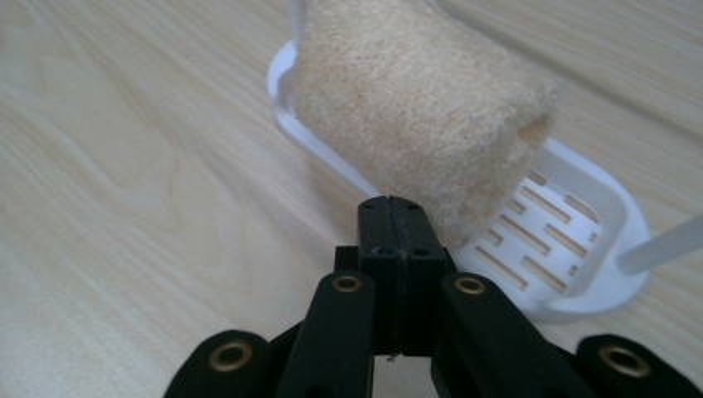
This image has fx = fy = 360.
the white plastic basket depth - 0.139 metres.
